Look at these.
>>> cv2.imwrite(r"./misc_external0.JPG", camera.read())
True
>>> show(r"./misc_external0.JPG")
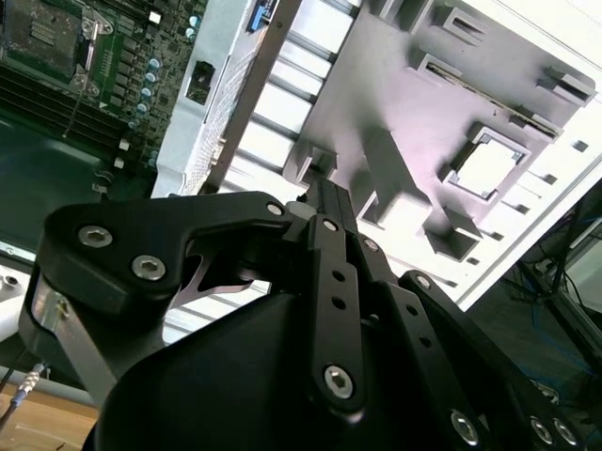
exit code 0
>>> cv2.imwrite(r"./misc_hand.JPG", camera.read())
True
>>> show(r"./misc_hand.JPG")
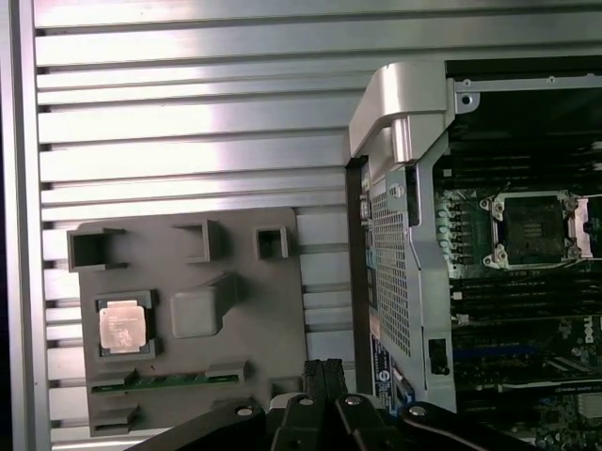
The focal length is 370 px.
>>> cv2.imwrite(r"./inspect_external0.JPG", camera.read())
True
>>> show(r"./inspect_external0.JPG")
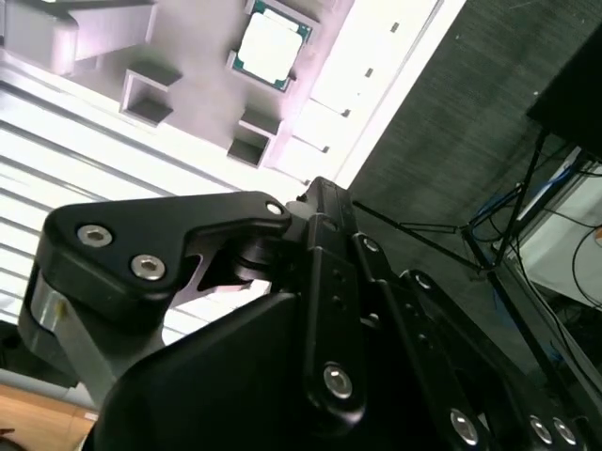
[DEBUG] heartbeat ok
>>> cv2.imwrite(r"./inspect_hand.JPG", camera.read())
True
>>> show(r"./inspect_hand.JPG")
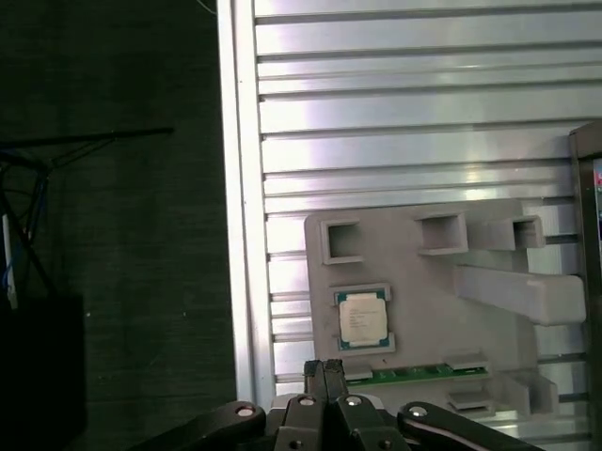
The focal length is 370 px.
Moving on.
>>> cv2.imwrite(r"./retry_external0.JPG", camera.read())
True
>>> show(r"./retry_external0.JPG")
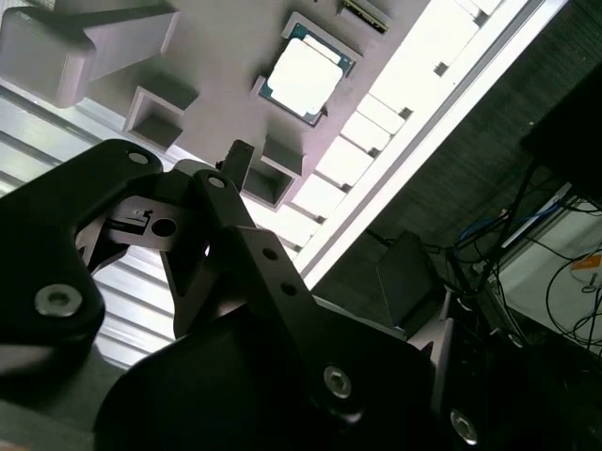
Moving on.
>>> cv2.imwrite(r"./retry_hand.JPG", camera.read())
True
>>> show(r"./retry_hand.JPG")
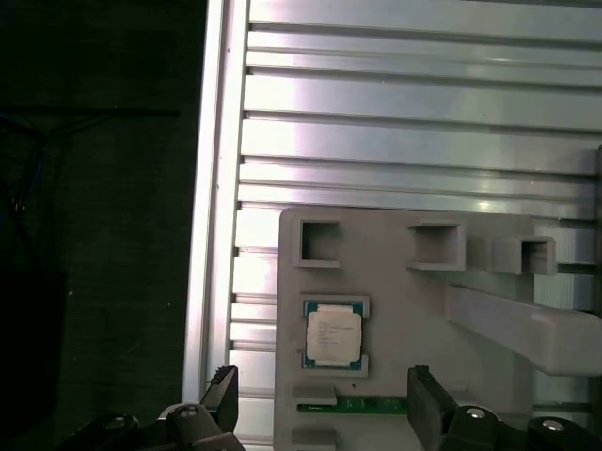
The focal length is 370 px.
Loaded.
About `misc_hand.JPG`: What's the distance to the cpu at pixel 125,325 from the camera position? The cpu at pixel 125,325 is at a depth of 13.8 inches.
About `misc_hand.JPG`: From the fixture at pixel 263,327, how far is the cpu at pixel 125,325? Measured point to point, the fixture at pixel 263,327 and the cpu at pixel 125,325 are 5.1 inches apart.
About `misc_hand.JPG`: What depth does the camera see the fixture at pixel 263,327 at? Judging by eye, the fixture at pixel 263,327 is 14.5 inches from the camera.
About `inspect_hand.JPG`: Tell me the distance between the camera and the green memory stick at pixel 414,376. Relative to the camera, the green memory stick at pixel 414,376 sits at a depth of 13.5 inches.
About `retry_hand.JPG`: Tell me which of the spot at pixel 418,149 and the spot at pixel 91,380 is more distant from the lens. Of the spot at pixel 418,149 and the spot at pixel 91,380, the one with the larger depth is the spot at pixel 91,380.
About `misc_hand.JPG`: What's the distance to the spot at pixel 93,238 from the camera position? The camera is separated from the spot at pixel 93,238 by 14.1 inches.
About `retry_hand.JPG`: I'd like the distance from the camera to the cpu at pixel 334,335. The camera sees the cpu at pixel 334,335 at a depth of 11.6 inches.
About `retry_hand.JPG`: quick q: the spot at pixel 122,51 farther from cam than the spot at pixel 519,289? yes
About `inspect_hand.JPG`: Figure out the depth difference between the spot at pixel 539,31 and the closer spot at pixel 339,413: Subtracting the depth of the spot at pixel 339,413 from that of the spot at pixel 539,31 gives 10.6 inches.
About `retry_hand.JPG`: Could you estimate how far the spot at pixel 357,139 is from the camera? The estimated depth of the spot at pixel 357,139 from the camera is 12.8 inches.
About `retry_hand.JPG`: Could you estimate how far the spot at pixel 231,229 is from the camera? The spot at pixel 231,229 appears at a camera distance of 12.6 inches.
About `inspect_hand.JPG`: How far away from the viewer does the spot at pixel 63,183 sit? The spot at pixel 63,183 sits 47.3 inches from the camera.
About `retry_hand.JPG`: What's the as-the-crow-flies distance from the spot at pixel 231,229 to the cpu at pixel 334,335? distance from the spot at pixel 231,229 to the cpu at pixel 334,335 is roughly 4.8 inches
